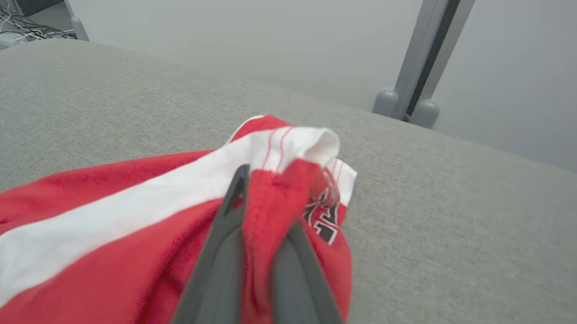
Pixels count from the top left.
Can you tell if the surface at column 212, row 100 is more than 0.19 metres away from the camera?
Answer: yep
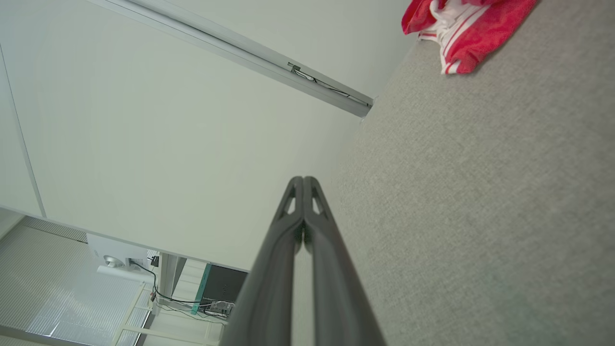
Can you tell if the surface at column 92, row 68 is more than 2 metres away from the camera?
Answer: nope
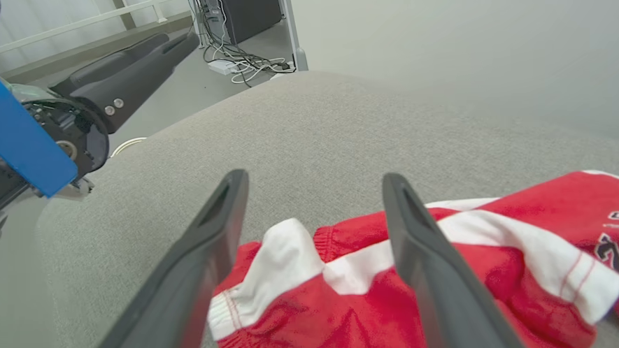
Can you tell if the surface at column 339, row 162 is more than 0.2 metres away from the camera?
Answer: yep
